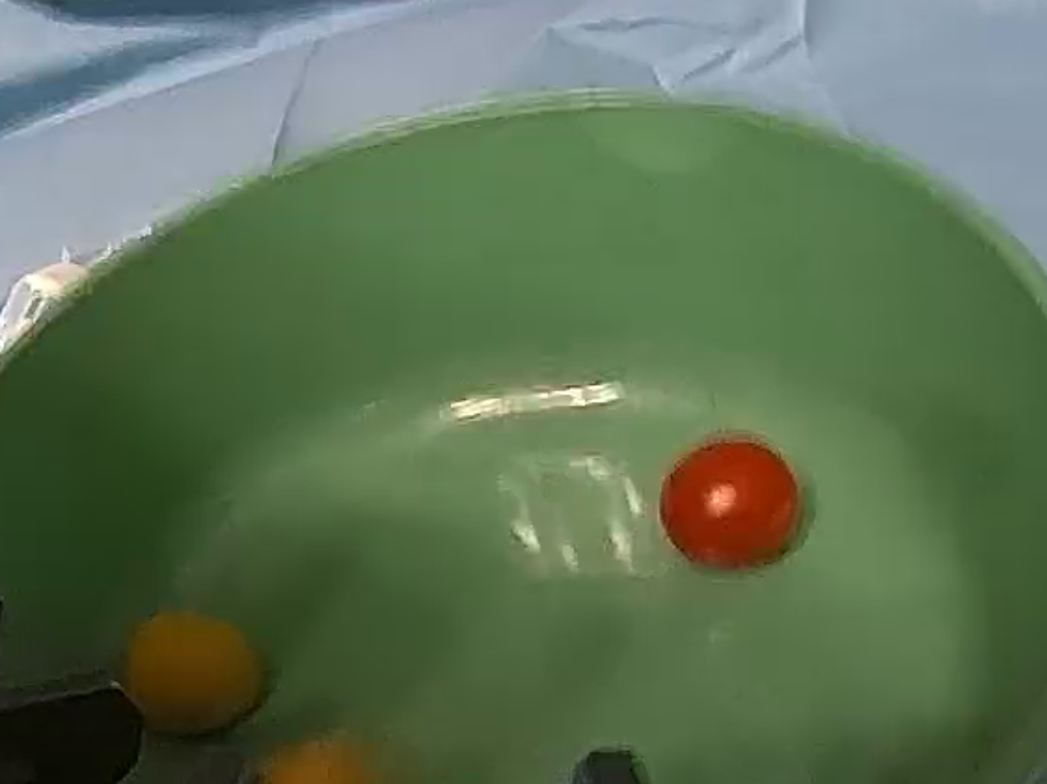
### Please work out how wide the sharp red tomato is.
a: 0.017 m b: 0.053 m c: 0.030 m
c: 0.030 m

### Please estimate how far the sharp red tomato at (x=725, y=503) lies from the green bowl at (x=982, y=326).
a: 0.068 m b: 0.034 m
a: 0.068 m

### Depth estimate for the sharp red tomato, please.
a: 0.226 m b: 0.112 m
a: 0.226 m

